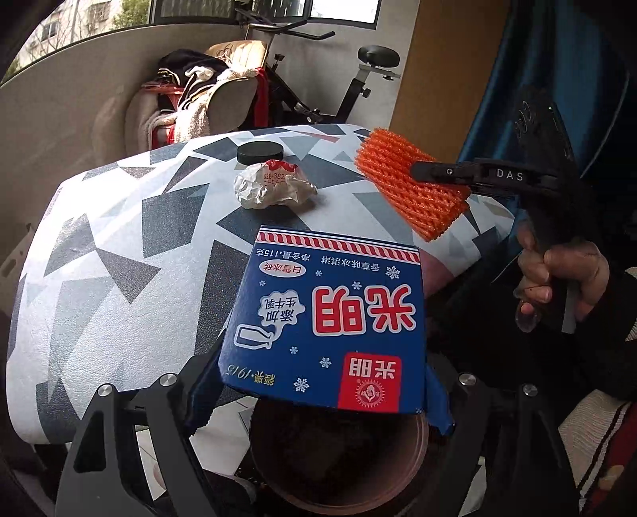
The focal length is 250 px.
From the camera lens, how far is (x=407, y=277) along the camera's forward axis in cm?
10.5

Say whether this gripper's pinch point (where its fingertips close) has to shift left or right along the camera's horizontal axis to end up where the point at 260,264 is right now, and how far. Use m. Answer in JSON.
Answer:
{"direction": "left", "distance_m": 0.025}

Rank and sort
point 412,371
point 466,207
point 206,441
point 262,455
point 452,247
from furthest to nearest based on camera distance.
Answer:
point 206,441, point 452,247, point 262,455, point 466,207, point 412,371

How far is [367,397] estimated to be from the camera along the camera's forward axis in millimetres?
77

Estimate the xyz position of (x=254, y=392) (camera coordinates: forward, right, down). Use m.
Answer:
(0.079, -0.023, 0.047)

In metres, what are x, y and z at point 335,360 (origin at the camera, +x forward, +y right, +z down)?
(0.086, 0.007, 0.036)

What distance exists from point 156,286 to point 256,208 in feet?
0.507

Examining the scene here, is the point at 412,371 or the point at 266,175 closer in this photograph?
the point at 412,371

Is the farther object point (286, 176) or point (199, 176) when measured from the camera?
point (199, 176)

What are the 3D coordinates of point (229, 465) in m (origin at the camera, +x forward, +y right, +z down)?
(0.436, -0.222, 0.514)

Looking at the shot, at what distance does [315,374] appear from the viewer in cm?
8.3

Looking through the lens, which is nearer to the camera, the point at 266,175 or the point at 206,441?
the point at 266,175

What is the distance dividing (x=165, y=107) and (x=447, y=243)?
119.4 centimetres

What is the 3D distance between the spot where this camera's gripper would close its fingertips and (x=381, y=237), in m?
0.214

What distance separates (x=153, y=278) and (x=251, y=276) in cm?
18.6

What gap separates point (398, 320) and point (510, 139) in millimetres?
746

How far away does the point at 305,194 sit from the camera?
32.8cm

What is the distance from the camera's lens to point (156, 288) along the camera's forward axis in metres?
0.214

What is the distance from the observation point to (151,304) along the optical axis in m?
0.201

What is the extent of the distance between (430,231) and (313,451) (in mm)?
455

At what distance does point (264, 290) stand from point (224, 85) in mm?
940

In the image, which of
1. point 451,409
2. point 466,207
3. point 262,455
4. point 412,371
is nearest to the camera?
point 451,409

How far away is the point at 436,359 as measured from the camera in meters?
0.087

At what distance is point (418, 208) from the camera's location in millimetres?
201

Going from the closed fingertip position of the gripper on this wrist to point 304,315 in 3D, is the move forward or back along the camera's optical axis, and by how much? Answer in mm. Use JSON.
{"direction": "back", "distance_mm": 34}

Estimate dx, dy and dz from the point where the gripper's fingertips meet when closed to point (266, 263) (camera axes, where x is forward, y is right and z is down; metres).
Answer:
(-0.020, -0.023, -0.035)

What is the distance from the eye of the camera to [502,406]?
0.055m
